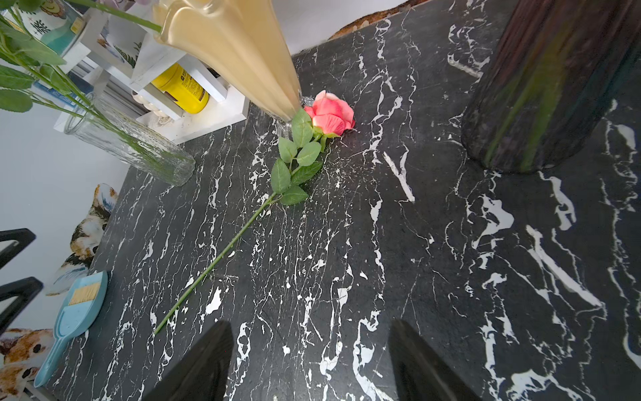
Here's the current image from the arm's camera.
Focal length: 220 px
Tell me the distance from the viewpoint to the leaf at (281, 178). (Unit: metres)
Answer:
Roughly 0.363 metres
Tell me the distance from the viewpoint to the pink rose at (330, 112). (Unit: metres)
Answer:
Roughly 0.332 metres
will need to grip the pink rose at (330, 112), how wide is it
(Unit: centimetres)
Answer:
Roughly 6.4 centimetres
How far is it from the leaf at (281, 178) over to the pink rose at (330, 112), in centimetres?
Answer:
Roughly 12.2 centimetres
